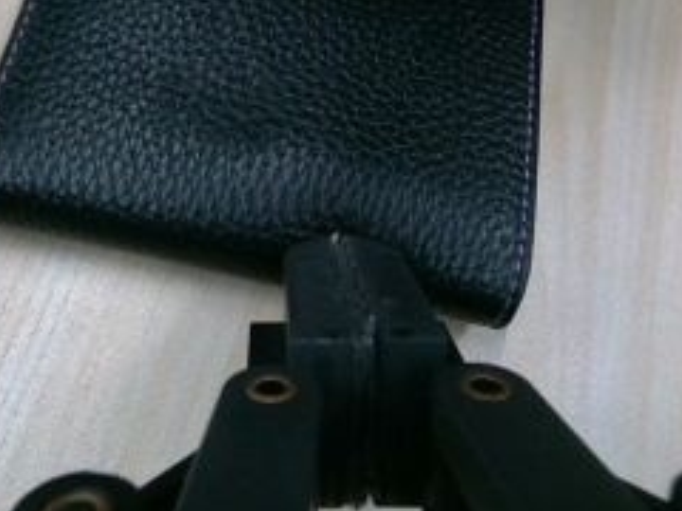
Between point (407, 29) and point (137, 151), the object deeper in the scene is point (407, 29).
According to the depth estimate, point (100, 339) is 10.9 centimetres from the camera.
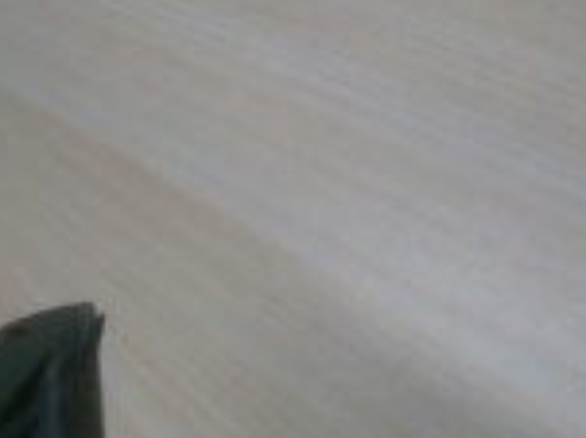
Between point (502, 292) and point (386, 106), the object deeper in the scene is point (386, 106).
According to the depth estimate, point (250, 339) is 14.5 centimetres from the camera.
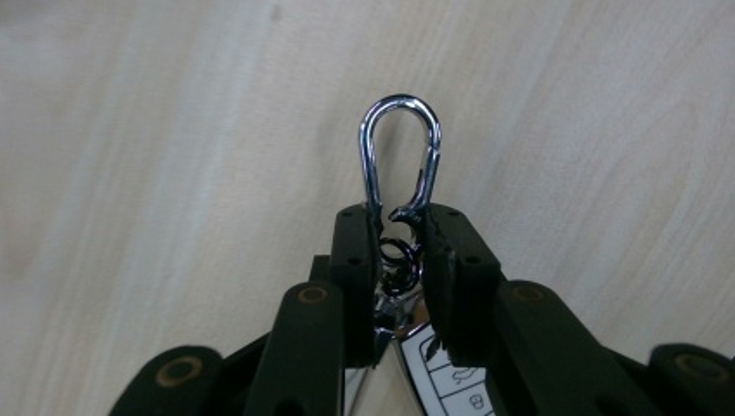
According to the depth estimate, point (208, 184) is 12.3 centimetres from the camera.
